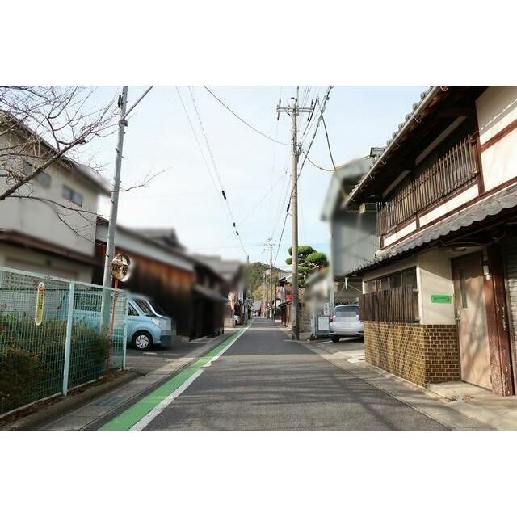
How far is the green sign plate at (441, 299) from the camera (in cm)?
689.5
